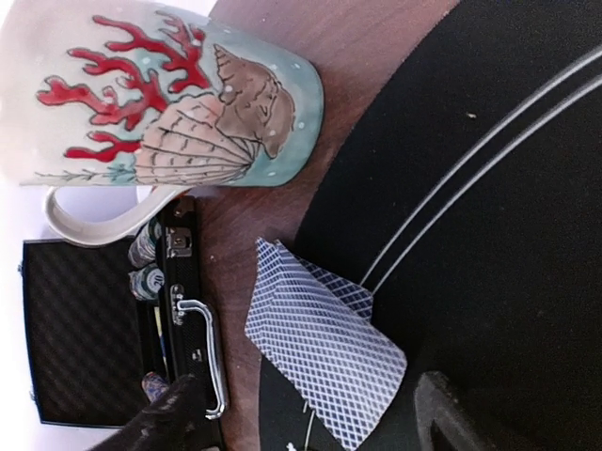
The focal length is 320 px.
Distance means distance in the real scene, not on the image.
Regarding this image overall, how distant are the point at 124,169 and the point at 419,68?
0.12 meters

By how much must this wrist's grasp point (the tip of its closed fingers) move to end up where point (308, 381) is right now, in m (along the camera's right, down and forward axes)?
(0.000, 0.016, 0.039)

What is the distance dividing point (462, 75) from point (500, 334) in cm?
8.0

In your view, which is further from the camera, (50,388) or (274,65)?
(50,388)

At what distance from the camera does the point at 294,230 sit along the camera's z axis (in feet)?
0.53

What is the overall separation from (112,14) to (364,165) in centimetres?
11.0

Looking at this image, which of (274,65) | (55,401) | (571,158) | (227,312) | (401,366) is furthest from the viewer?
(55,401)

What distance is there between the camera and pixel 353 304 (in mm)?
114

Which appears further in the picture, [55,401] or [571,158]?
[55,401]

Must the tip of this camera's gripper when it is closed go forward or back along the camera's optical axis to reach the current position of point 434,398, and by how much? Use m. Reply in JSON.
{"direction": "back", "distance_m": 0.020}

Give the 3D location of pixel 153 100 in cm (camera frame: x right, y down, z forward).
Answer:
(-5.2, -4.2, 9.6)

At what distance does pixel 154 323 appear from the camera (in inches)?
15.73

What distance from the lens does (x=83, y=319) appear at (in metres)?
0.39

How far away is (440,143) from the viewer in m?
0.10

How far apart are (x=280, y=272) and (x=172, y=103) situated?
8.9 cm

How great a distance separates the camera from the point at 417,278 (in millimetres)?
101

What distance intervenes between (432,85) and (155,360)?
0.45 metres

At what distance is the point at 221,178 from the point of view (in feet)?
0.46

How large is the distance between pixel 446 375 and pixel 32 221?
60.4 cm

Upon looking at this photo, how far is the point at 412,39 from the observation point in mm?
104

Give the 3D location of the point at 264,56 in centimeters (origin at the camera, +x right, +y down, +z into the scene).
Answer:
(-1.8, -7.2, 12.4)

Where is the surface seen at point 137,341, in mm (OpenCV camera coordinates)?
(-247, 175, 405)

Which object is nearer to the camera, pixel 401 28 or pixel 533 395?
pixel 533 395

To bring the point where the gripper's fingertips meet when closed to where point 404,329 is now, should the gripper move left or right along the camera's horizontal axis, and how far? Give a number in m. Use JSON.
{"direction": "right", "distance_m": 0.033}

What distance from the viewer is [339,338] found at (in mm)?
115

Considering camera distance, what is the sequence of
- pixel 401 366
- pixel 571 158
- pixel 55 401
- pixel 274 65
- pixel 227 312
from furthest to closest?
pixel 55 401
pixel 227 312
pixel 274 65
pixel 401 366
pixel 571 158

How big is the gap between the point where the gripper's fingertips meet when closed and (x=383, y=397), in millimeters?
29
